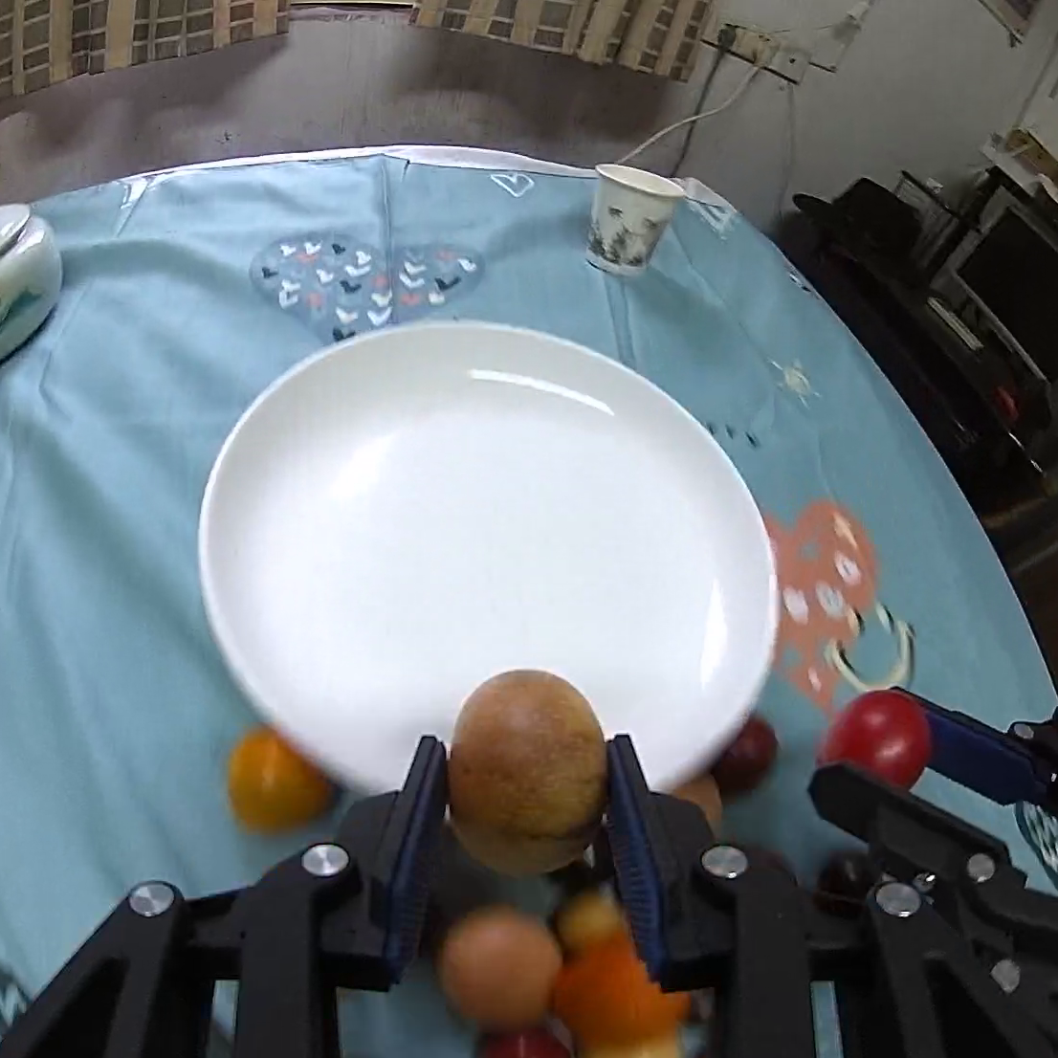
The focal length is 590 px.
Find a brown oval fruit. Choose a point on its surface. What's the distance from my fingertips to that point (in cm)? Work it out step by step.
Where the fingertips would meet: at (521, 754), depth ≈ 13.1 cm
Brown oval fruit: at (530, 751), depth ≈ 10.6 cm
Ahead = object depth − fingertip depth = 10.6 − 13.1 = -2.5 cm
Right of the fingertips ≈ 0.2 cm
Down from the fingertips ≈ -0.7 cm
Straight-line distance = √(ahead² + right² + down²) = √((-2.5)² + 0.2² + (-0.7)²) = 2.6 cm
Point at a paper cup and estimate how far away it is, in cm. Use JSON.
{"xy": [636, 202], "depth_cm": 36.1}
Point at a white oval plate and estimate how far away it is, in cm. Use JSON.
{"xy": [434, 509], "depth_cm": 26.7}
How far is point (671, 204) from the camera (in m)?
0.366
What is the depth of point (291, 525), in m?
0.241
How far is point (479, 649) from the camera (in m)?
0.239
